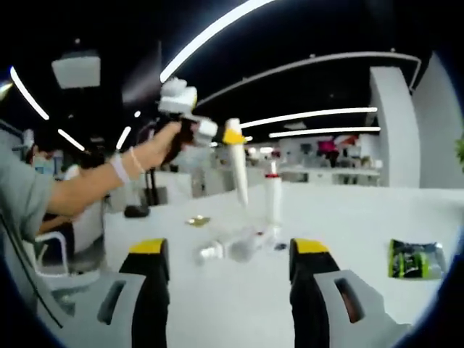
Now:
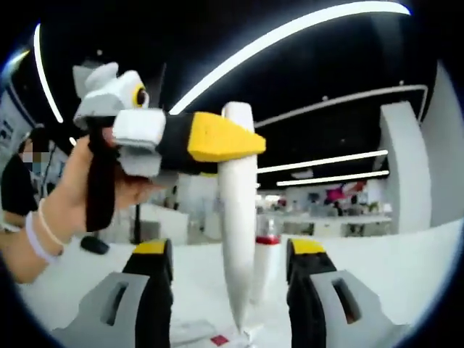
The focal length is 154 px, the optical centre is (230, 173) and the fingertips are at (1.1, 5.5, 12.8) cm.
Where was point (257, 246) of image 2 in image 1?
[265, 181]
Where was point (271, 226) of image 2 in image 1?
[273, 166]
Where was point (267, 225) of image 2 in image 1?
[270, 165]
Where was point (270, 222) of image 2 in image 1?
[272, 164]
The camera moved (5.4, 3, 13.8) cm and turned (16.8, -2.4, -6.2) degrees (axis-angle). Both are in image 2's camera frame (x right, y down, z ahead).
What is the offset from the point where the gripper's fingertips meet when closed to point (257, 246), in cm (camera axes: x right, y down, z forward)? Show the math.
Match in image 1: (265, 181)
Lens distortion: too large to triangulate
Depth: about 21.6 cm
Right of the camera: about 4.2 cm
Down from the camera: about 11.4 cm
From the fingertips = (right, down, depth) - fingertips = (4.2, 11.4, 21.6) - (1.1, 5.5, 12.8) = (3.1, 5.9, 8.8) cm
Is that point where the fingertips would close? no
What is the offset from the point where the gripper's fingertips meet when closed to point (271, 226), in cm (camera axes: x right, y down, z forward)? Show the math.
Match in image 1: (273, 166)
Lens distortion: small
Corrected for the turn = (273, 166) rotated by (-16.8, 2.4, 6.2) degrees = (280, 217)
Parallax in x = 280 - 271 = 9 px, too small to triangulate
Depth: about 22.4 cm
Right of the camera: about 6.4 cm
Down from the camera: about 8.3 cm
From the fingertips = (right, down, depth) - fingertips = (6.4, 8.3, 22.4) - (1.1, 5.5, 12.8) = (5.3, 2.8, 9.6) cm
Is that point where the fingertips would close? no
